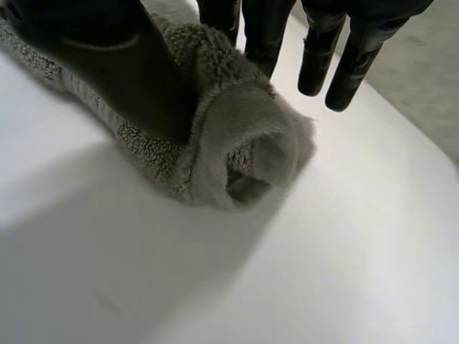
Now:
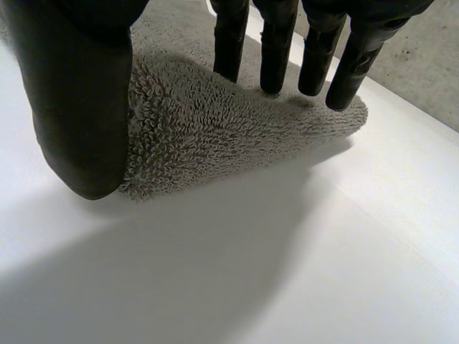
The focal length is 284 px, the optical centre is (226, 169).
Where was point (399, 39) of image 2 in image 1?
out of view
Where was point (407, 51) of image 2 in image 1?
out of view
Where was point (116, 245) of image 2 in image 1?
out of view
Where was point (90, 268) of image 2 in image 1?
out of view
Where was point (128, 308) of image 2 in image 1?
out of view
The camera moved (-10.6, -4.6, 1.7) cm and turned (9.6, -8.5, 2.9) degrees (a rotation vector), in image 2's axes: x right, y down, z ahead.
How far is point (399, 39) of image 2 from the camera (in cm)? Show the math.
Same point in image 1: out of view, so can't triangulate
Depth ≈ 58.1 cm
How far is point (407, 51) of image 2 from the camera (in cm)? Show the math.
Same point in image 1: out of view, so can't triangulate
Depth ≈ 57.9 cm
